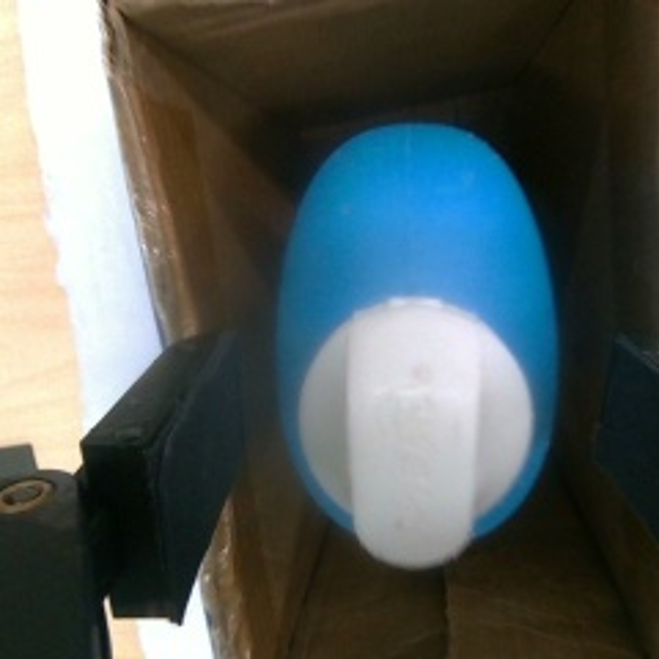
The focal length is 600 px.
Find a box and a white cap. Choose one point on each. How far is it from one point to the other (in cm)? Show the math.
Box: at (251, 81), depth ≈ 15.6 cm
White cap: at (415, 402), depth ≈ 7.5 cm
Gap across the image ≈ 8.2 cm
Depth gap = 15.6 - 7.5 = 8.1 cm
Distance = √(gap across the image² + depth gap²) = √(8.2² + 8.1²) = 11.5 cm
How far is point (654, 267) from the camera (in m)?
0.109
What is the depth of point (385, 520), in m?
0.076
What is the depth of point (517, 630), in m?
0.149
